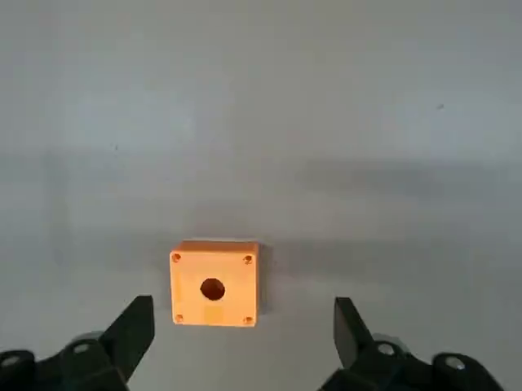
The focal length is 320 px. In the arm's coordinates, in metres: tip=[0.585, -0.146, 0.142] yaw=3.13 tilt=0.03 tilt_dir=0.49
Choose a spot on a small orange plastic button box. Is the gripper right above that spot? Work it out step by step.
Small orange plastic button box: pixel (213, 273)
Where the gripper would land: (260, 231)
Offset right in the picture ~ -0.040 m
Offset up in the picture ~ -0.029 m
Picture right, in the arm's axes = (cos(yaw), sin(yaw)) = (cos(3.13), sin(3.13)) = (-1.000, 0.012)
Picture up, in the arm's axes = (-sin(yaw), cos(yaw)) = (-0.012, -1.000)
Move = offset right * picture right + offset up * picture up = -0.040 * (-1.000, 0.012) + (-0.029) * (-0.012, -1.000) = (0.040, 0.029) m
Target = tip + move = (0.585, -0.146) + (0.040, 0.029) = (0.625, -0.117) m
Distance to move = sqrt(0.040**2 + 0.029**2) = 0.049 m
Lined up (within 0.02 m)? 0.049 >= 0.02, so no
